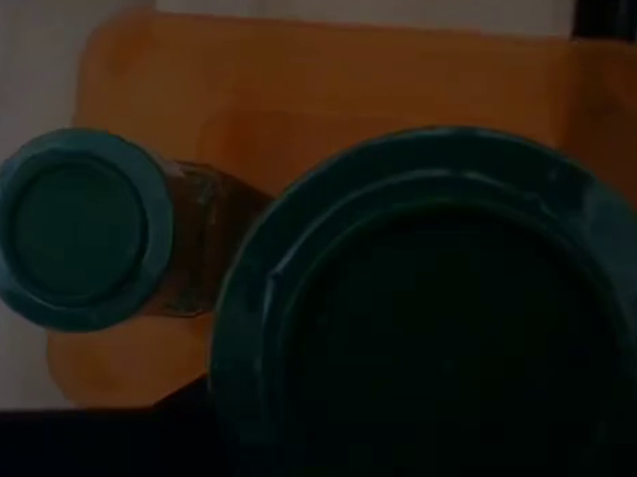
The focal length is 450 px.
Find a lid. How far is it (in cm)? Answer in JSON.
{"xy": [74, 230], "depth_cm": 9.7}
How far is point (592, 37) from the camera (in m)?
0.20
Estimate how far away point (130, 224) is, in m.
0.10
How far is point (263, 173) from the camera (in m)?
0.20
